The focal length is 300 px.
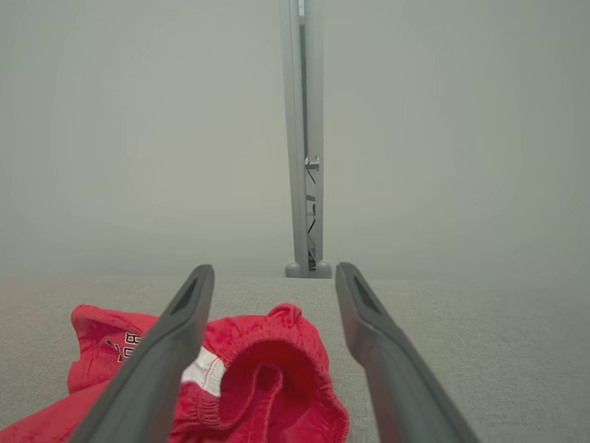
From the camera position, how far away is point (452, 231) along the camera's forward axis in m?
0.699

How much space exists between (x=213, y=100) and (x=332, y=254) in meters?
0.439

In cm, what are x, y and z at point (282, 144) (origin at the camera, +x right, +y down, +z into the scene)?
(-2.9, -16.3, 66.6)

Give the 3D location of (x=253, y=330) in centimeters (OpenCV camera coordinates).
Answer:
(-3.0, 7.9, 21.3)

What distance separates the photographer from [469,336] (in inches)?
12.95

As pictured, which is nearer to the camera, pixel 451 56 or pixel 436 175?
pixel 451 56

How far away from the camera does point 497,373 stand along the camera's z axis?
11.00 inches

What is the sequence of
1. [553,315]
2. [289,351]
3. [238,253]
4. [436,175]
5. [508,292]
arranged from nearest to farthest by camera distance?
[289,351]
[553,315]
[508,292]
[436,175]
[238,253]

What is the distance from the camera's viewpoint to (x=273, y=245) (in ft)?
2.461

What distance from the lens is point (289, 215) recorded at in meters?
0.721

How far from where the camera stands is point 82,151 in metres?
0.693

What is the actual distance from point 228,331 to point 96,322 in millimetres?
157

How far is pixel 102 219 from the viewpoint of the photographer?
2.467 feet

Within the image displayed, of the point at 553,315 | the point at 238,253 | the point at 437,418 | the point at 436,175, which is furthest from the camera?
the point at 238,253

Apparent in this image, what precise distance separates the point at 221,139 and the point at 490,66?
0.527 meters

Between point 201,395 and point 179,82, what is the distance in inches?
24.72

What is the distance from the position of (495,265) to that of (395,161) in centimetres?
34.2

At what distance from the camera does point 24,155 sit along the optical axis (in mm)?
703

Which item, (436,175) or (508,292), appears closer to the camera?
(508,292)

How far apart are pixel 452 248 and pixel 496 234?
0.091m

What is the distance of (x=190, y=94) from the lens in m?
0.640

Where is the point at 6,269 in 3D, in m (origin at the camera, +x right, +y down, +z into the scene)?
(-0.879, 0.143, 0.832)
